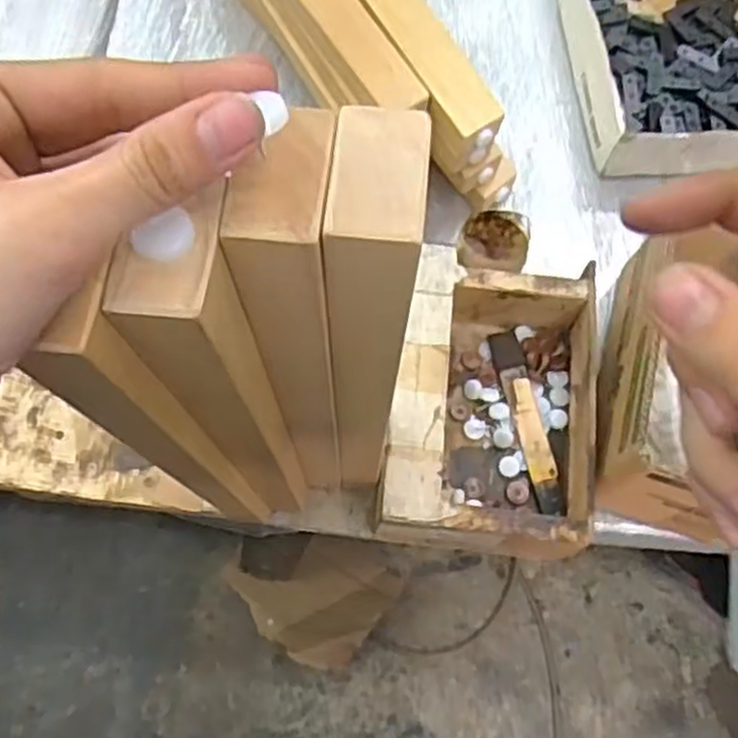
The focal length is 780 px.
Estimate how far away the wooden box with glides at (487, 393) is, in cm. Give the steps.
Endpoints: (485, 271), (487, 554)
Actual span ~ 23.3 cm
Apparent span = sqrt((487 - 485)**2 + (554 - 271)**2) = 283 px
Depth = focal length * actual span / apparent span = 780 * 23.3 / 283 = 64.2 cm
